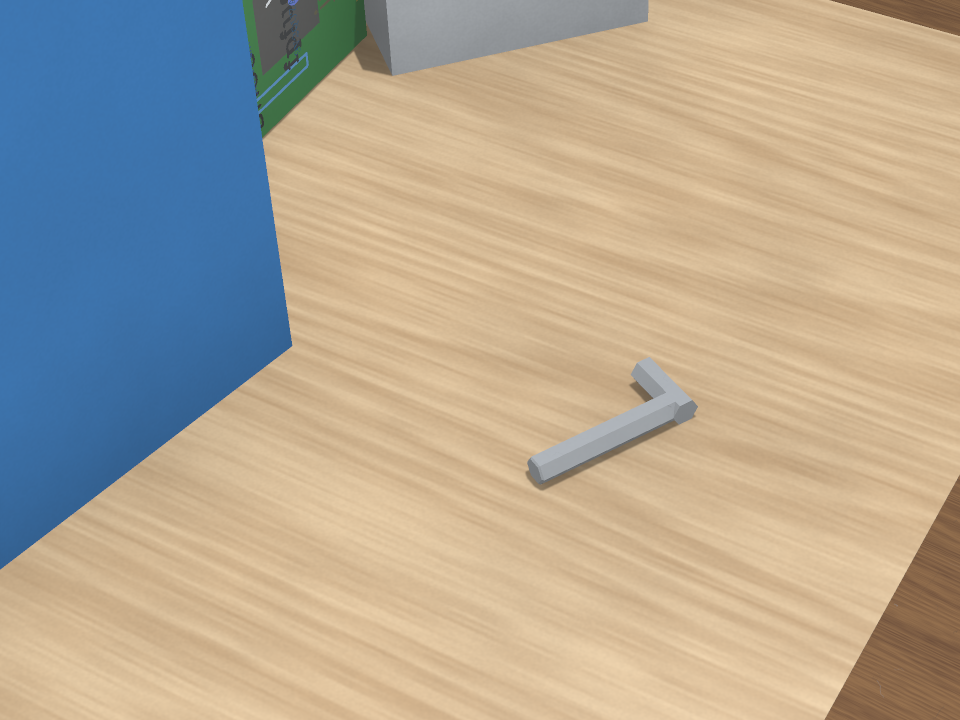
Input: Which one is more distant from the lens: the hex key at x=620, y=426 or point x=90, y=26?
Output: the hex key at x=620, y=426
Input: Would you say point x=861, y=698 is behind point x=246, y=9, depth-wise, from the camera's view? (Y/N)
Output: Y
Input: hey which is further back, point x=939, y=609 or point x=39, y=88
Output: point x=939, y=609
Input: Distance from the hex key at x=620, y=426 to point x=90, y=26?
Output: 129 millimetres
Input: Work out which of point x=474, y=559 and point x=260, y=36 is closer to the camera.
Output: point x=474, y=559
